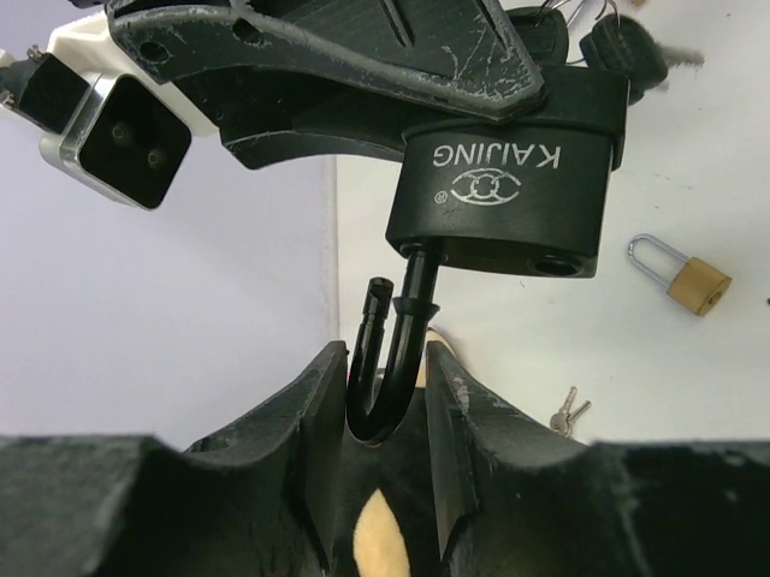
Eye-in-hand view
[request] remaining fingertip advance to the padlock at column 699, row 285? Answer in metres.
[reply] About 0.108 metres
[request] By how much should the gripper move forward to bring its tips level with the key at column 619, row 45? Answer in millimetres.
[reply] About 47 millimetres
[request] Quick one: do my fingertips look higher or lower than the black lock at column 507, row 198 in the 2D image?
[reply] Lower
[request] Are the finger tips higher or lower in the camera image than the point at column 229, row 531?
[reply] Higher
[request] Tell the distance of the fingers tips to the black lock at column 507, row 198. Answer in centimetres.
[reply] About 6.5 centimetres
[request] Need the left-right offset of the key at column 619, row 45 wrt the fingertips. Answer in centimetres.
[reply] Right 6.3 centimetres
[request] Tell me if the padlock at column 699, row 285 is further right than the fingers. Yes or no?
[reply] Yes
